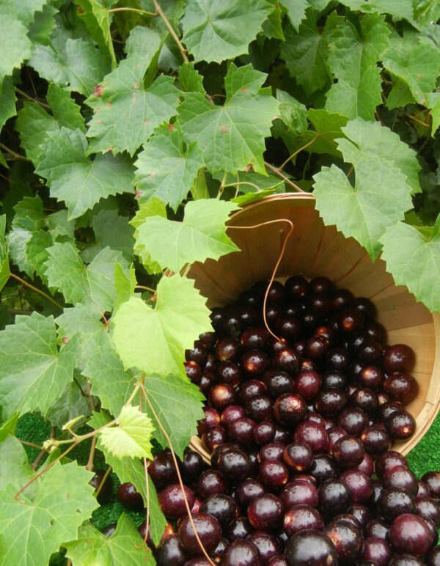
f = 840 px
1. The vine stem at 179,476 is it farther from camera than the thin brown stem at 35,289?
No.
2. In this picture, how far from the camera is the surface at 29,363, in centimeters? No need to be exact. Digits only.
55
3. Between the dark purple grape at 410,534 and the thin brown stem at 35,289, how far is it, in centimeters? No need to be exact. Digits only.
30
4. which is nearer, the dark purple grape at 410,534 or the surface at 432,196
dark purple grape at 410,534
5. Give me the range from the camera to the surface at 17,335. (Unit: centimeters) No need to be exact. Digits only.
55
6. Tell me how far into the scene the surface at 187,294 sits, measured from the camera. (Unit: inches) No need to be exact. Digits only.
19
